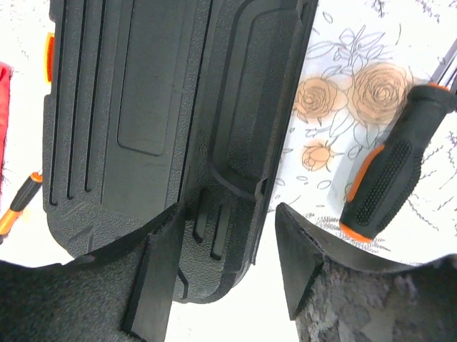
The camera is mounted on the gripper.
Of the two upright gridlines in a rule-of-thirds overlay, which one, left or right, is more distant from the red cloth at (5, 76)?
right

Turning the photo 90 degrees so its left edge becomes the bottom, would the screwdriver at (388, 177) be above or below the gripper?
above

